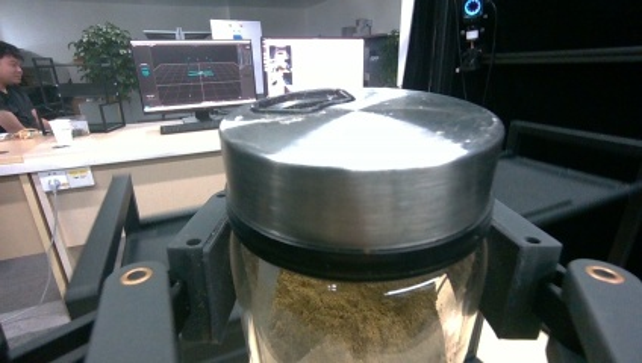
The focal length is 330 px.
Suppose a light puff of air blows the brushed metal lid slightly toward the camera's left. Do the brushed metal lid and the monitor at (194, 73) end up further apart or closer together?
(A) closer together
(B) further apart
A
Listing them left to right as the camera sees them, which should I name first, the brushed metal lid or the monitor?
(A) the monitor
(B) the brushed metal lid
A
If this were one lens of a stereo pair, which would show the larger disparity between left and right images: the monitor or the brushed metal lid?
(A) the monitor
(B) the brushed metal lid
B
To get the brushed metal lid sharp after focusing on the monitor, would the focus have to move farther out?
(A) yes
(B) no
B
